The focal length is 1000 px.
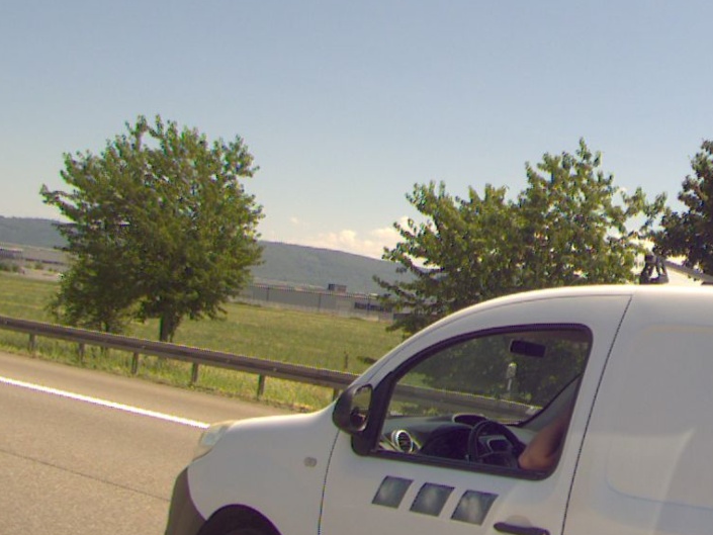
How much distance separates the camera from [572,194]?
2077 cm

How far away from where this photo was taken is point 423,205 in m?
23.1

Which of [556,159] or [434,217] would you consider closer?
[556,159]

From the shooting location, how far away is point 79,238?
31.0m

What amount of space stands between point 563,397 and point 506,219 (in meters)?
17.6

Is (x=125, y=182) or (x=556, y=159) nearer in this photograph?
(x=556, y=159)

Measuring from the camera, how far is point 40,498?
8014mm

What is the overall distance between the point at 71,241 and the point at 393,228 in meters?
11.7

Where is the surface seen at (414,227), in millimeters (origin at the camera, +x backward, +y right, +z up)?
(-22493, 1334, 863)

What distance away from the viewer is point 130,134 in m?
33.5

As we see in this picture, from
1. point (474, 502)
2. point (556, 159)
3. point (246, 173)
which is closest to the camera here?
point (474, 502)

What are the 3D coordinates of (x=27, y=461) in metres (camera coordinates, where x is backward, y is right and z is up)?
(-9.64, -2.80, -1.67)

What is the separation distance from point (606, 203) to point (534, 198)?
217 cm

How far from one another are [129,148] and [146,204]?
7.90 ft

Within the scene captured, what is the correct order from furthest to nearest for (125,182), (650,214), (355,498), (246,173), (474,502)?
(246,173) > (125,182) > (650,214) > (355,498) > (474,502)

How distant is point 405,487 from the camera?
12.2 feet

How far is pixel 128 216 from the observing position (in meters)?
31.0

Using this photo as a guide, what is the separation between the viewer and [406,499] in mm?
3675

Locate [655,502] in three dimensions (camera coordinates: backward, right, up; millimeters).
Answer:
(-3393, 1054, -804)

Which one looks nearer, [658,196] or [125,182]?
[658,196]

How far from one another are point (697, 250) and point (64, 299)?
19290 mm

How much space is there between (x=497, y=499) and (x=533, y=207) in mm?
17633

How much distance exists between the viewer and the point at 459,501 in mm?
3489
